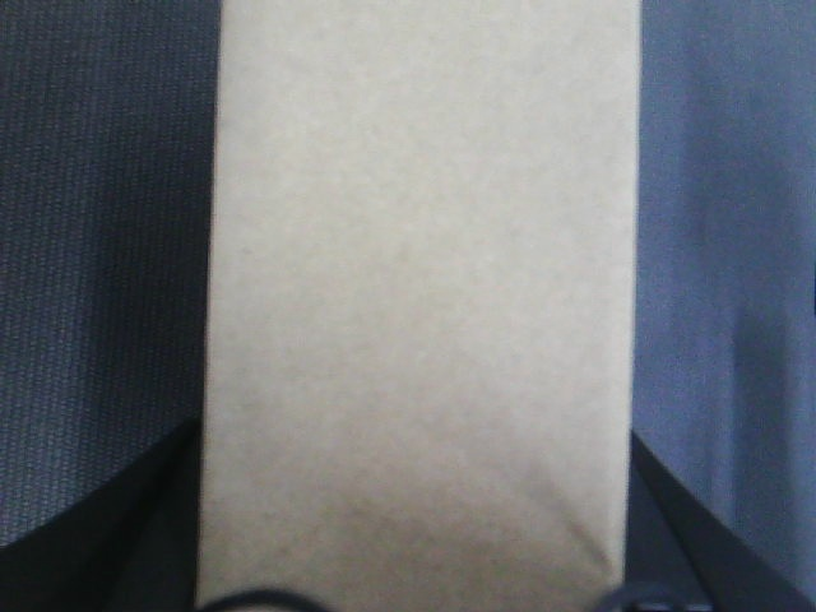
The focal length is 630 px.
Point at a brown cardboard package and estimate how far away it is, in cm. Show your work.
Pixel: (423, 242)
Edges: (210, 297), (632, 310)
Size in the image = √((632 − 210)² + (310 − 297)²) = 422 px
True size ≈ 5.1 cm
Depth = focal length × true size ÷ size in the image = 630 × 5.1 ÷ 422 = 7.6 cm
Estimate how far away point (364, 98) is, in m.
0.077
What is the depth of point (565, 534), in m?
0.072
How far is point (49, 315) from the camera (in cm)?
14.9
